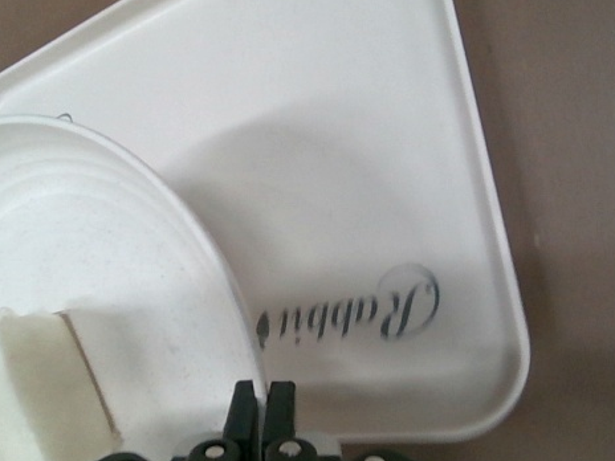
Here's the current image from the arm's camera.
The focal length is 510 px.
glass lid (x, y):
no glass lid visible
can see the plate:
yes
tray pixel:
column 362, row 167
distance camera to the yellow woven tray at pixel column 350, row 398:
not in frame
